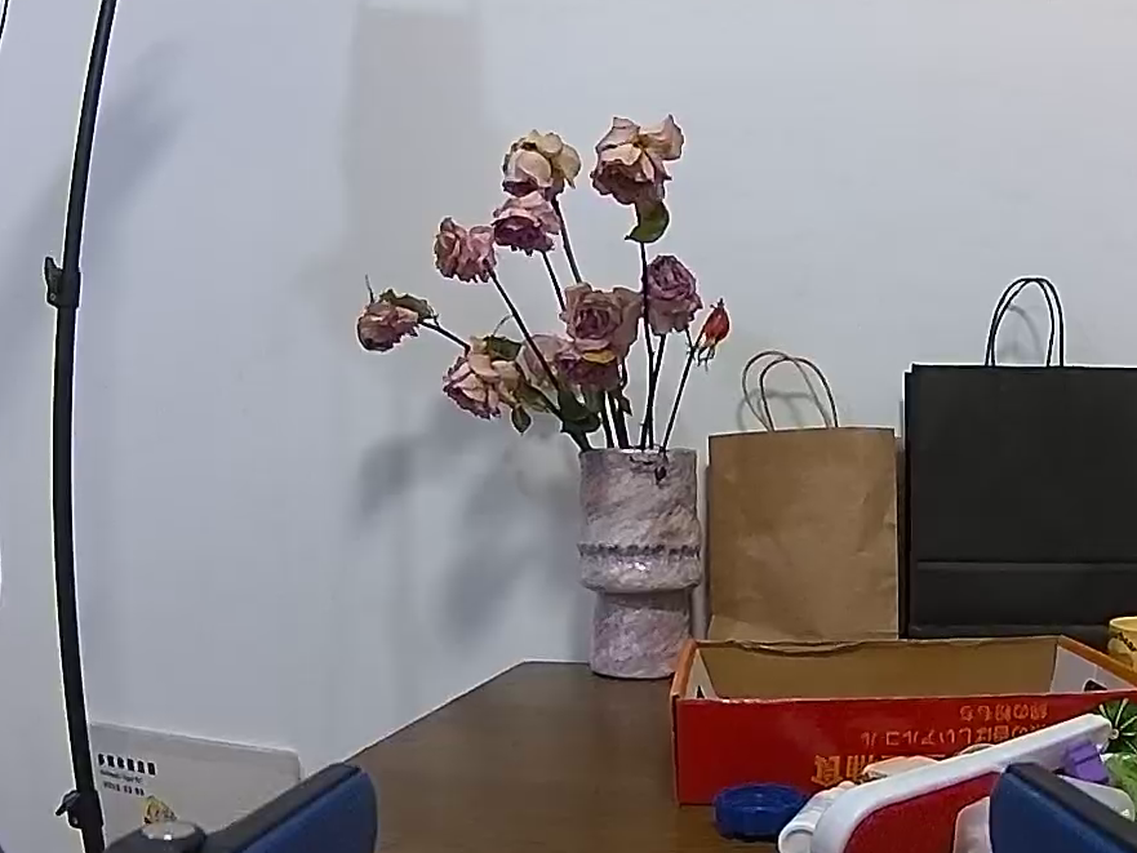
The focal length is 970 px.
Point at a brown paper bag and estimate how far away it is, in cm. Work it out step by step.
Pixel: (802, 538)
Endpoints: (709, 497), (896, 494)
Size in pixels = √((896 − 709)² + (497 − 494)²) = 187 px
Real size ≈ 20.4 cm
Depth = focal length × real size ÷ size in pixels = 970 × 20.4 ÷ 187 = 105.8 cm
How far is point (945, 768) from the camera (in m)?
0.48
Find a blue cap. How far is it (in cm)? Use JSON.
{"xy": [744, 812], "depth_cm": 53.6}
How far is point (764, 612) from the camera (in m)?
1.02
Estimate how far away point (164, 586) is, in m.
1.24
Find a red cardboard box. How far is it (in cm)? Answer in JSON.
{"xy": [758, 712], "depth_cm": 59.2}
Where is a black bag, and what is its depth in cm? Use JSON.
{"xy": [1024, 520], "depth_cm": 92.7}
